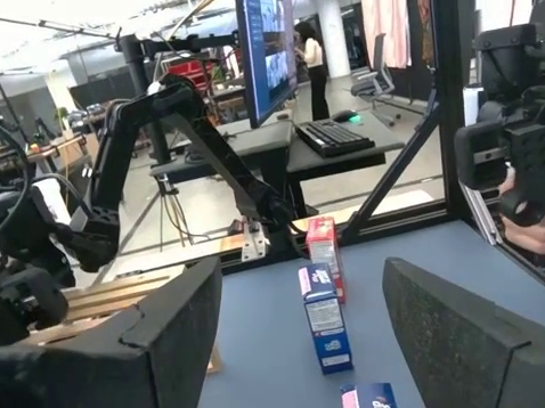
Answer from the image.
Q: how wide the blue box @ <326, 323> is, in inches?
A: Maybe 1.6 in.
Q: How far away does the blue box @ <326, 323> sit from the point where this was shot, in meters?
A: About 0.436 m from the camera.
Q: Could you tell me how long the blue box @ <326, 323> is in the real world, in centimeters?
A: I'd say 13.7 cm.
